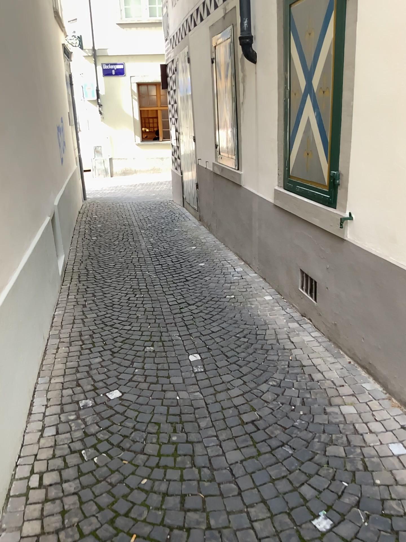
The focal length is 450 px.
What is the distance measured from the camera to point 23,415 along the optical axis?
213 cm

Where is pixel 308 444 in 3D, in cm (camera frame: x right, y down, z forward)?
(55, 92, 231)

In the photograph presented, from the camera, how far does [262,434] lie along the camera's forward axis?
95.1 inches

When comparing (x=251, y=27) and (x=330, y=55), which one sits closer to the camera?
(x=330, y=55)

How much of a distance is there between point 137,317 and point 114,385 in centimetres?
108

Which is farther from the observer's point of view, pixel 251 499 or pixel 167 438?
pixel 167 438

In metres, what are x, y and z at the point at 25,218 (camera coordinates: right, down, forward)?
(-1.21, -0.32, 3.07)

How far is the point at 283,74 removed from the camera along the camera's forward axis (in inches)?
143

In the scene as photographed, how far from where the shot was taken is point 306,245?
356cm

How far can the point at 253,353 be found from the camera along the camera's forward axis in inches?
128

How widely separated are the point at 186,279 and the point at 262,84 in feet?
6.80

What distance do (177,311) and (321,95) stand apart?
212cm

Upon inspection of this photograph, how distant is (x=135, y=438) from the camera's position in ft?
7.86

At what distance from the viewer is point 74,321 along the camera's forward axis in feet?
12.4

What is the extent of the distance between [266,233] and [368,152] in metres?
1.90

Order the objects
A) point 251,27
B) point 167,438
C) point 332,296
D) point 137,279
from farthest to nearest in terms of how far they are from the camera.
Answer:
1. point 137,279
2. point 251,27
3. point 332,296
4. point 167,438

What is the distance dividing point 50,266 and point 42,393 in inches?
62.5

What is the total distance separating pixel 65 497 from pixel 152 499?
1.27ft

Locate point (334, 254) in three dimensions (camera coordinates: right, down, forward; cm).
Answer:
(92, -8, 313)

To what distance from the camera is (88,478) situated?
2.11 meters

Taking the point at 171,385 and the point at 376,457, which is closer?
the point at 376,457

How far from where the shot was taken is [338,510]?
1.92 metres

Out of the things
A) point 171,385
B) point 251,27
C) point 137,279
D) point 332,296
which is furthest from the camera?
point 137,279
